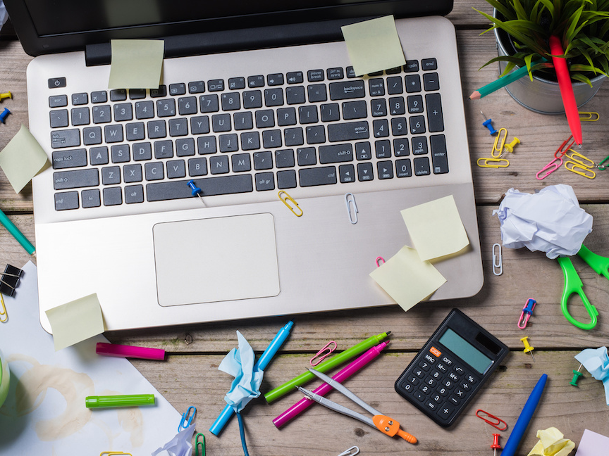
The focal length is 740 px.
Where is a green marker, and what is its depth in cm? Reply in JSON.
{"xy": [325, 366], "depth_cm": 65.0}
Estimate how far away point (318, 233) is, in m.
0.629
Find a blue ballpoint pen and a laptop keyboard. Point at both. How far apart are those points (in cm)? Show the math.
Blue ballpoint pen: at (505, 453), depth ≈ 63.5 cm
Laptop keyboard: at (244, 136), depth ≈ 63.4 cm
Offset across the image ≈ 35.3 cm
Depth offset = 63.5 - 63.4 = 0.1 cm
Total distance = sqrt(offset across the image^2 + depth offset^2) = sqrt(35.3^2 + 0.1^2) = 35.3 cm
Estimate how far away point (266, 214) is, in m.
0.629
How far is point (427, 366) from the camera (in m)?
0.644
